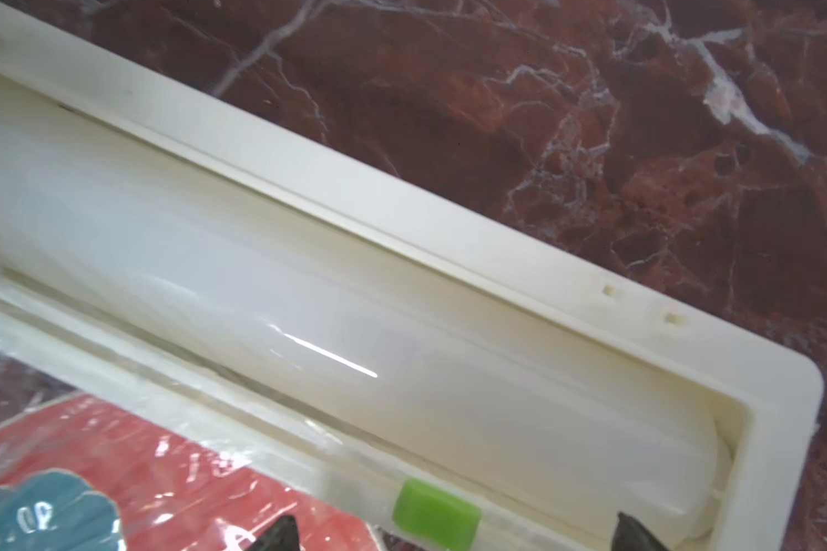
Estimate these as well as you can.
How much does the green slider at (437, 521) measure along its longest side? I need it in mm. Answer in JSON. Answer: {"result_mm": 23}
what depth is the green slider at (437, 521) at
I need it in mm. Answer in JSON. Answer: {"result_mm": 101}
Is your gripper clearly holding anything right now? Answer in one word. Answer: No
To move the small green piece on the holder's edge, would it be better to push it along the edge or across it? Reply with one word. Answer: Along
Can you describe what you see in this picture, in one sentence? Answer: A long off-white plastic holder with a smooth, pale roll inside and a small green piece on its edge lies on a dark reddish-brown marbled surface, next to a shiny clear-wrapped item with red and blue on it.
